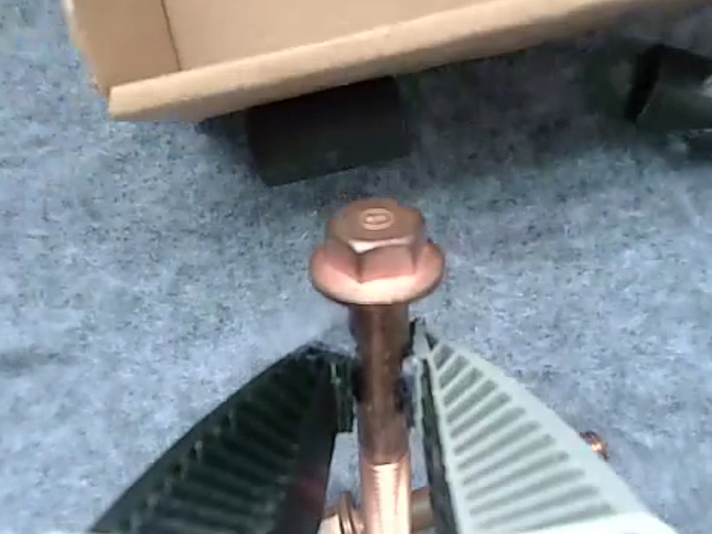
[request] Along the viewing direction, how far away is the spot at <41, 388>?
A: 14.9 inches
B: 7.1 inches
[reply] B
[request] From the camera's point of view, how much farther is the spot at <642, 483> than the bolt at <375, 260>?
A: 1.3 inches
B: 5.6 inches
C: 11.6 inches
D: 2.7 inches
[reply] D
[request] Check whether the distance from the camera to the spot at <556, 256> is below 10 inches.
A: No
B: Yes
[reply] B
[request] If I'm looking through this camera, how far away is the spot at <545, 209>?
A: 6.5 inches
B: 26.2 inches
C: 3.2 inches
D: 13.0 inches
[reply] A
[request] At what distance from the camera does the spot at <511, 309> appear?
A: 6.7 inches
B: 26.6 inches
C: 52.8 inches
D: 13.4 inches
[reply] A
[request] distance from camera to the spot at <69, 277>?
A: 17.5 inches
B: 10.9 inches
C: 6.8 inches
[reply] C
